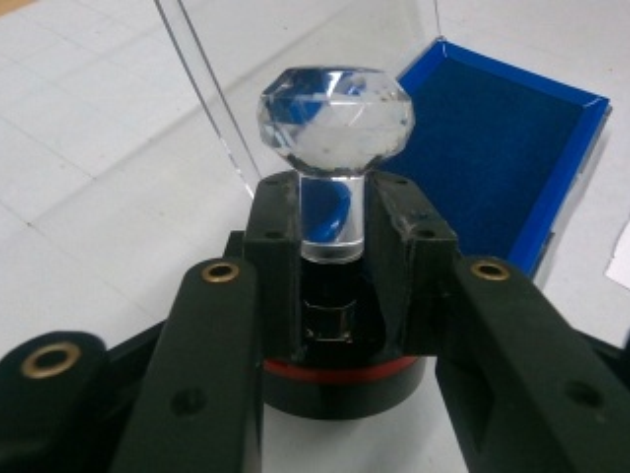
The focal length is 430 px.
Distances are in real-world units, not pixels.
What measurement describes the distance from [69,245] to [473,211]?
0.145 m

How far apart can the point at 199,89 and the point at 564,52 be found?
217mm

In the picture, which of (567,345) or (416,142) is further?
(416,142)

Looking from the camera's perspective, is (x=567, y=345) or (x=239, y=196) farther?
(x=239, y=196)

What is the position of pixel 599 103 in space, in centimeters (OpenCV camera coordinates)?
(12.4, -5.8, 18.5)

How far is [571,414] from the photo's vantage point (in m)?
0.049

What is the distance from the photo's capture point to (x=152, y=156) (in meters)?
0.183

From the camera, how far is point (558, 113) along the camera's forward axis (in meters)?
0.184

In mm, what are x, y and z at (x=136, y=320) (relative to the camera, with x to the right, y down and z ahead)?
(-58, 27, 138)

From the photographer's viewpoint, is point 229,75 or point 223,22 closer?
point 229,75

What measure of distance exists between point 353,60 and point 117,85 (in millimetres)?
123

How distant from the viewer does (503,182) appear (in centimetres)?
15.8

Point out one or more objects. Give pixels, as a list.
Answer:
- stamp (337,166)

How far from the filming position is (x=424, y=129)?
0.175 meters

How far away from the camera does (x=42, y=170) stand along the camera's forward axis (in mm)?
176

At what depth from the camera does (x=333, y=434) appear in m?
0.119

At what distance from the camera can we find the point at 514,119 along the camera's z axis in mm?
180

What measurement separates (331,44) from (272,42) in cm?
3.3
